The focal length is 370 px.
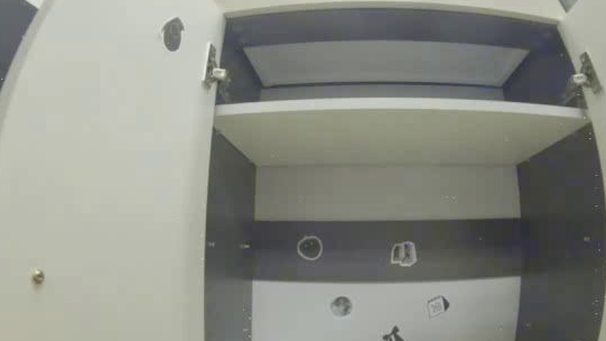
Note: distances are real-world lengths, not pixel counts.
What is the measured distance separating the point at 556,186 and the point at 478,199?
0.166m

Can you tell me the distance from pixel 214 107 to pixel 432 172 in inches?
16.37

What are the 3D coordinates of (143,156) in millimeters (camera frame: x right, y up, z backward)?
(-127, 15, -268)

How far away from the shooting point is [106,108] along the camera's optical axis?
218 millimetres

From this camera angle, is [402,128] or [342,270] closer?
[402,128]

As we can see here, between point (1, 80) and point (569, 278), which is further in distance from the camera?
point (1, 80)

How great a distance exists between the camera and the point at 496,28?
1.463 feet

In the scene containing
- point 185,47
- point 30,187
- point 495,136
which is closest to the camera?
point 30,187

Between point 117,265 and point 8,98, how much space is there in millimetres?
150

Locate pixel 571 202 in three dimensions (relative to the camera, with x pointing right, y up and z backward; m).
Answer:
(0.399, -0.042, -0.417)

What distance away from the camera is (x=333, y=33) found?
0.512 meters

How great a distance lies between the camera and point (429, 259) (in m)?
0.599

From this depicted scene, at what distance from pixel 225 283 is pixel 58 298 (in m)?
0.349

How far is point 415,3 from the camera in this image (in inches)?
16.68

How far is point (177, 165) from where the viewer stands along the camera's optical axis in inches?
12.88

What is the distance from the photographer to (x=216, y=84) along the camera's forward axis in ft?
1.433

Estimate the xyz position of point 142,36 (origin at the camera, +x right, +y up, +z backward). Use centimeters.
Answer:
(-13.1, 13.1, -25.9)

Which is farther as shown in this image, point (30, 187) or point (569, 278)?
point (569, 278)

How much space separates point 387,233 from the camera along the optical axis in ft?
2.036

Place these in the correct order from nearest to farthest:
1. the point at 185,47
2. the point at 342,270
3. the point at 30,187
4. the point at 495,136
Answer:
the point at 30,187, the point at 185,47, the point at 495,136, the point at 342,270

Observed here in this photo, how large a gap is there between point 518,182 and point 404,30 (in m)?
0.383

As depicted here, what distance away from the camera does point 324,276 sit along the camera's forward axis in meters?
0.620

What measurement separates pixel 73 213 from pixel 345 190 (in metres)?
0.516
